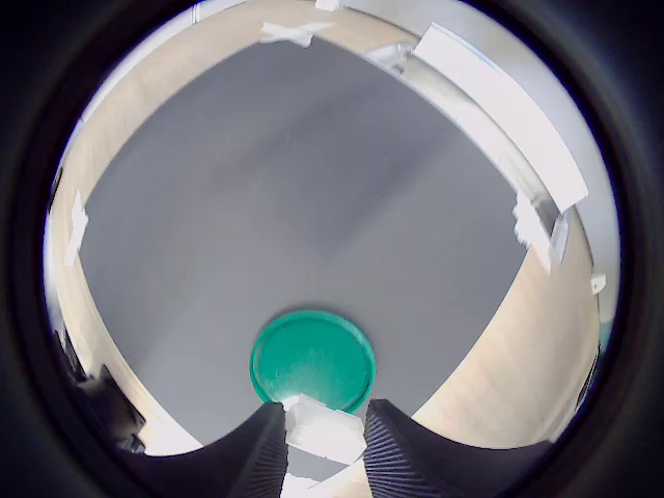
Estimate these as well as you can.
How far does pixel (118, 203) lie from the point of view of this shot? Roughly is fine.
About 0.19m
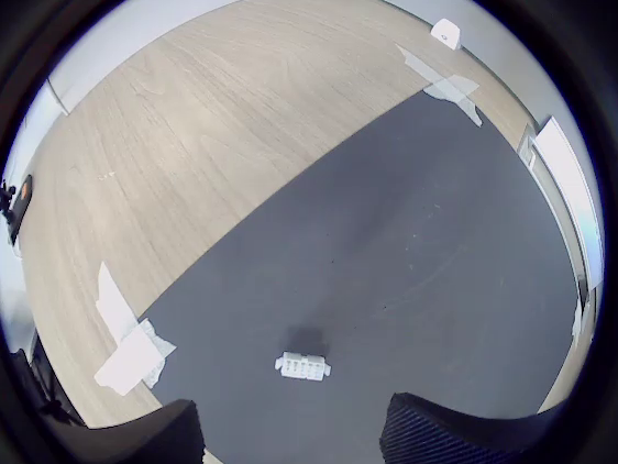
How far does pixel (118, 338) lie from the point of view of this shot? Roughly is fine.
About 0.17m
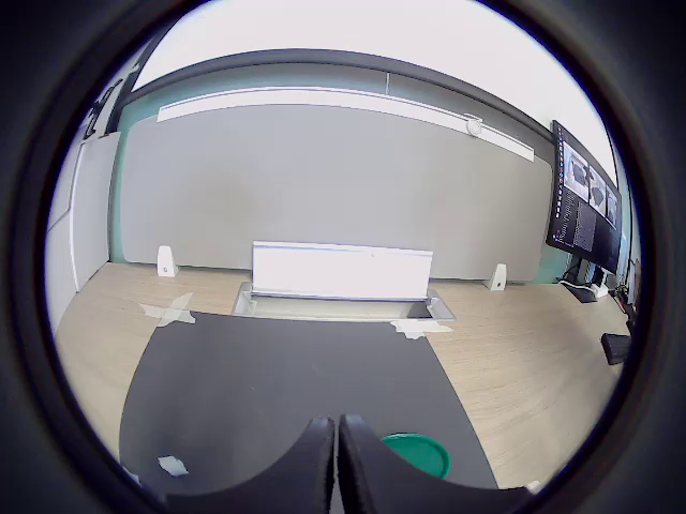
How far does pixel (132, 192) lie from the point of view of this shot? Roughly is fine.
About 0.42m
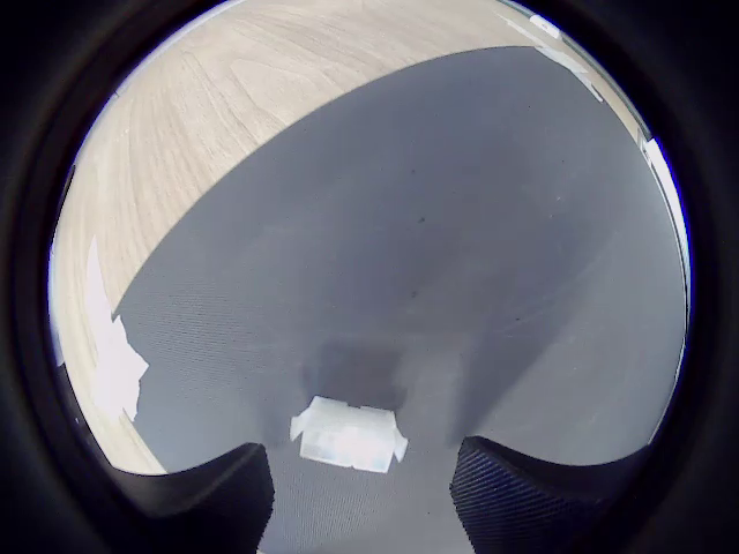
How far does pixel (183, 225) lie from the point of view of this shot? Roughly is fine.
About 0.10m
